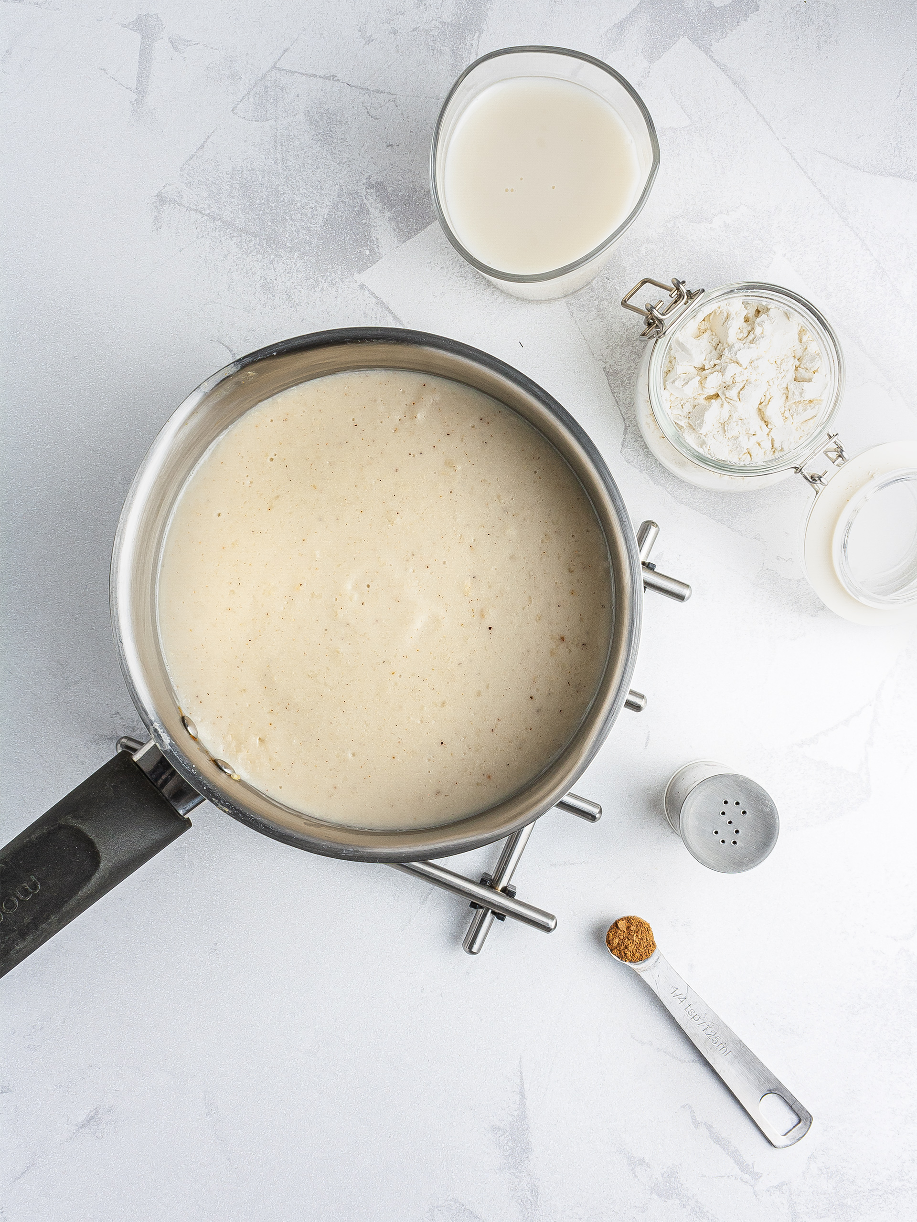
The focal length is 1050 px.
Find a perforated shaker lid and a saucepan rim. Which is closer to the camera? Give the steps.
Perforated shaker lid: pixel (729, 823), depth ≈ 39.3 cm
Saucepan rim: pixel (250, 799), depth ≈ 34.6 cm
Compare the depths: 34.6 < 39.3
Closer: saucepan rim
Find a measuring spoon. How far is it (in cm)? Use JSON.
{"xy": [721, 1048], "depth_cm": 41.4}
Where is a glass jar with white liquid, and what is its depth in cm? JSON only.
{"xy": [540, 166], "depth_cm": 37.6}
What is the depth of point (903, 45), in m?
0.402
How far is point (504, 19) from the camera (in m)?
0.398
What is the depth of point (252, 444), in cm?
36.3
